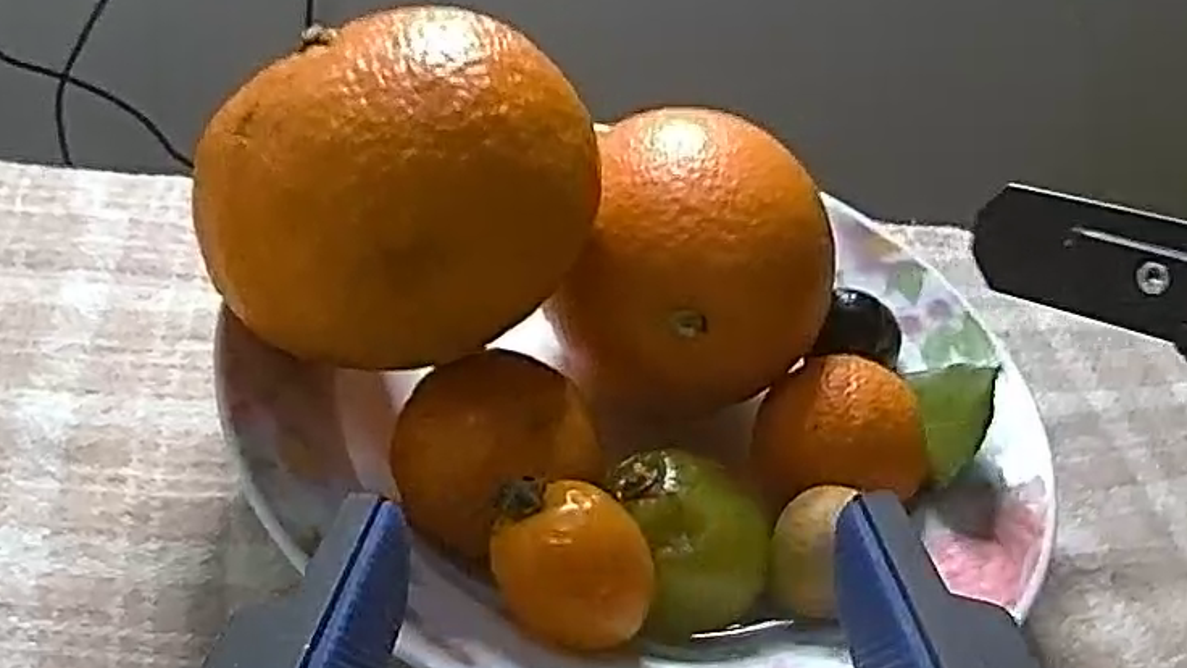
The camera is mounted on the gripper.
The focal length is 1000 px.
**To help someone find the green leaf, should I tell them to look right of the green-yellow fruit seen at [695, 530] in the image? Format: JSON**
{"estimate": "yes"}

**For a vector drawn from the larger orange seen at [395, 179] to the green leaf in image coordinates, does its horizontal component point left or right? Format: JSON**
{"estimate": "right"}

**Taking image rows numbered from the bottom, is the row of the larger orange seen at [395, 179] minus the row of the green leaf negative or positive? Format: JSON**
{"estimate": "positive"}

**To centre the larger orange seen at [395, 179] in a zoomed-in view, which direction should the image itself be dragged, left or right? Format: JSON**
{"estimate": "right"}

